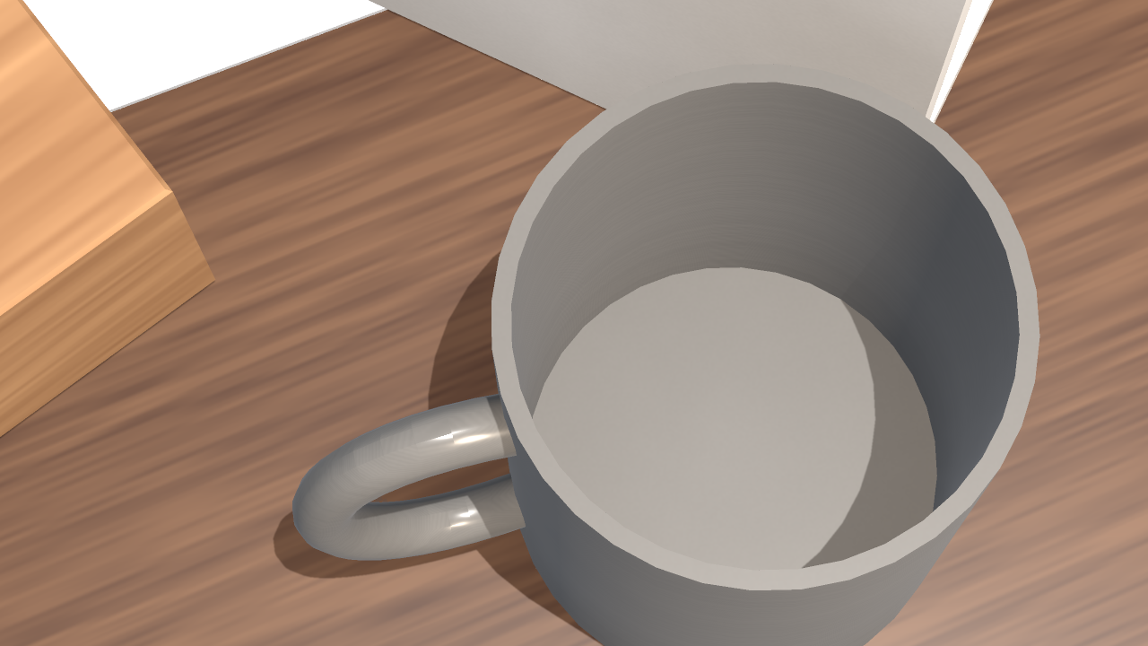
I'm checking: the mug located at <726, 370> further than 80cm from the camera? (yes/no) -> no
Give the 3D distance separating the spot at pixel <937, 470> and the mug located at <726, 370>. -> ~4.3cm
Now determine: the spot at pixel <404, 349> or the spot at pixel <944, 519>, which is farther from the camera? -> the spot at pixel <404, 349>
